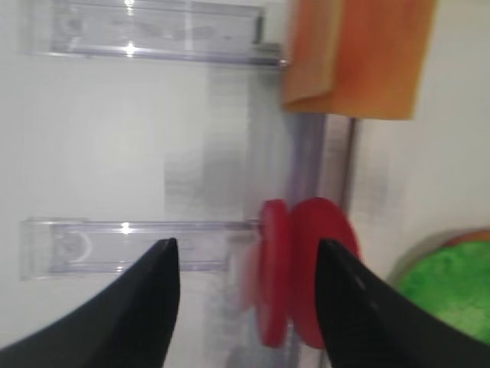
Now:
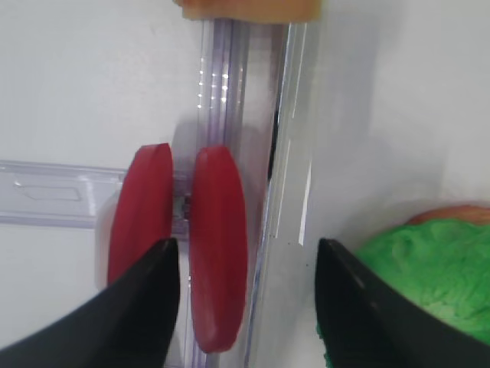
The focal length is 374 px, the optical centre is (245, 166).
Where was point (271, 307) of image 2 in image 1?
hidden
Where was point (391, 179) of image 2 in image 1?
[426, 213]
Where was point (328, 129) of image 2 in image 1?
[378, 178]
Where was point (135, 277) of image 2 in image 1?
on the gripper
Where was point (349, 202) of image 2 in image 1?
[396, 234]
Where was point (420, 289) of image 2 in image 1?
[458, 297]
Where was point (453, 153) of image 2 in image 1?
[469, 191]
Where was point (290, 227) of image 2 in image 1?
hidden
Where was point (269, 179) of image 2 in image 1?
hidden
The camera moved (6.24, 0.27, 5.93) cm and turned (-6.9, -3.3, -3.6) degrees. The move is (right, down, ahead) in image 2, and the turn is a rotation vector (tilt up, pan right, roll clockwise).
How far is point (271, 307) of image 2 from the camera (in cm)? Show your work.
Match in image 1: hidden, so can't triangulate
Depth by eye ≈ 22.1 cm
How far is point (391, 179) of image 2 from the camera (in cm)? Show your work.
Match in image 1: (426, 213)
Lens distortion: small
Corrected for the turn = (426, 213) rotated by (6.9, 3.3, 3.6) degrees = (449, 181)
Shift in x = 449 − 391 = 58 px
Pixels from centre = 449 − 245 = 204 px
Depth = (focal length × move right − pixels from centre × move ahead) ÷ shift = (374 × 6.24 − 204 × 5.93) ÷ 58 = (2333.76 − 1209.72) ÷ 58 = 1124.04 ÷ 58 = 19.4 cm
